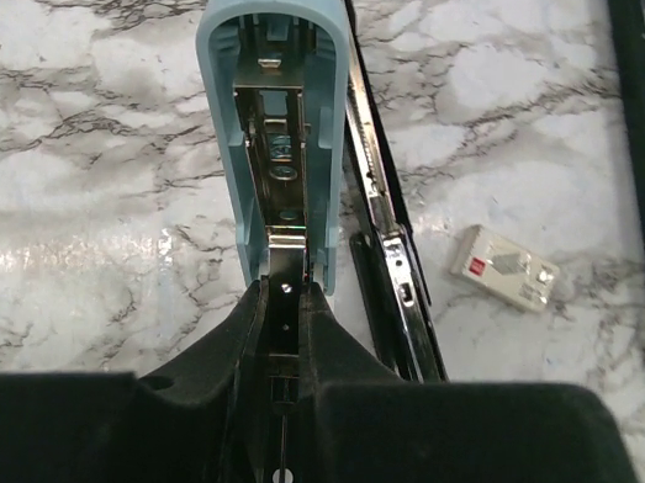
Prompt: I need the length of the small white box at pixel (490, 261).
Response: approximately 5.6cm

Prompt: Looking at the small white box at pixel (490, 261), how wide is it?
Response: approximately 3.1cm

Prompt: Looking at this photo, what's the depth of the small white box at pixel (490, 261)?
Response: approximately 27.0cm

